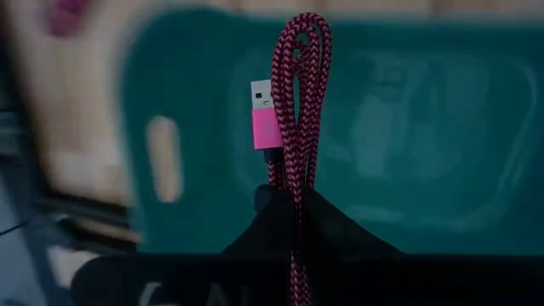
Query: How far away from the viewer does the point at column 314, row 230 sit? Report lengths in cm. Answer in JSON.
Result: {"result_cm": 7.8}
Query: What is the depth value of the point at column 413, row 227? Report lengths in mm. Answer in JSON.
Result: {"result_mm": 234}
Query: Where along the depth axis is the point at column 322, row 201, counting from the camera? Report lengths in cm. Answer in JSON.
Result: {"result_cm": 9.1}
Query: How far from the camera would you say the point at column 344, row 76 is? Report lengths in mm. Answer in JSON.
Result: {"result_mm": 215}
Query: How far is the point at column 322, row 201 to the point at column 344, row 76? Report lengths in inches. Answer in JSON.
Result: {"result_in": 6.0}
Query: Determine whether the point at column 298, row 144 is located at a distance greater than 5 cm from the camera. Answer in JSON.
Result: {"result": true}
